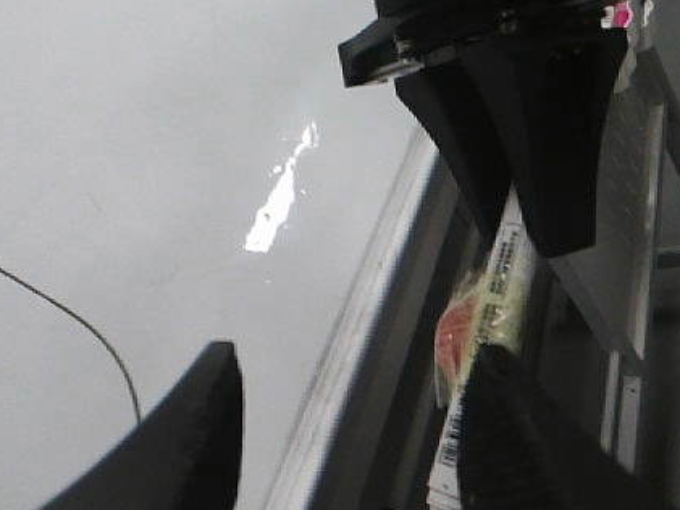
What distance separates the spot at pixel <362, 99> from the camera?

Roughly 466 millimeters.

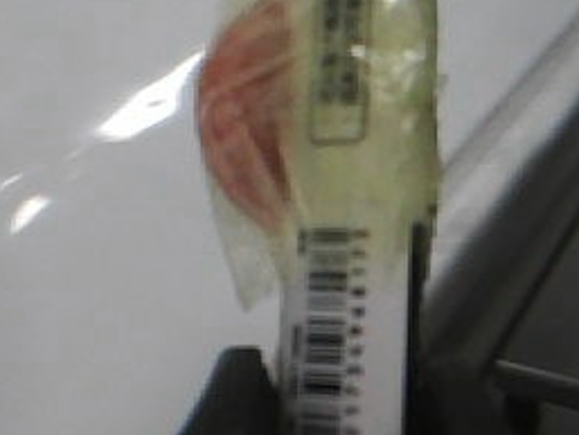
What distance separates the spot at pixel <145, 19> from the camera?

Roughly 238 millimeters.

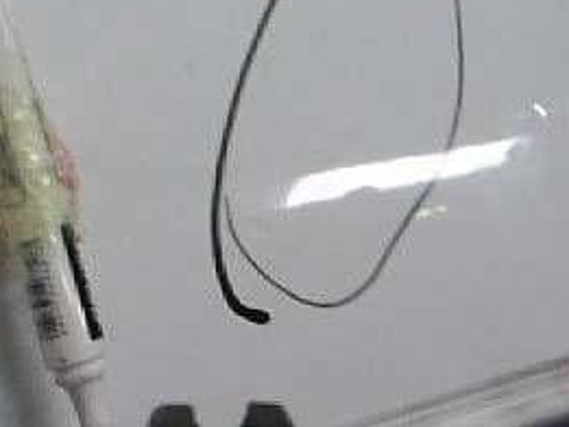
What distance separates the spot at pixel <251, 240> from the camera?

Roughly 303 millimeters.

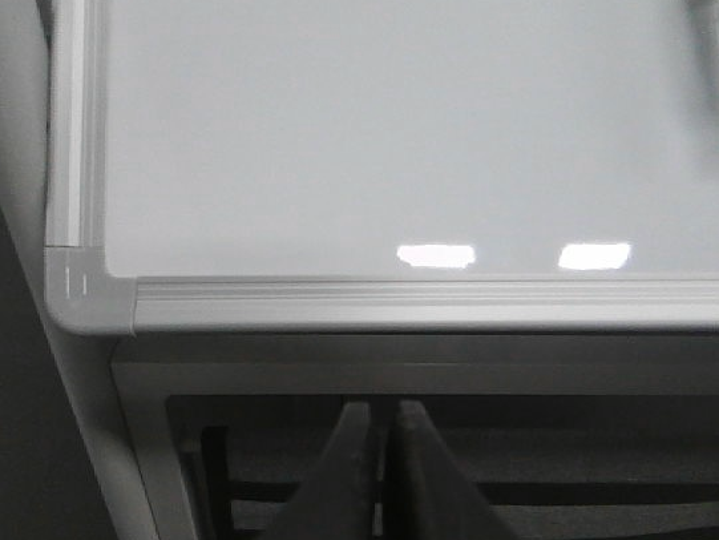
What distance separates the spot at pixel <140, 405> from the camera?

Roughly 291 millimeters.

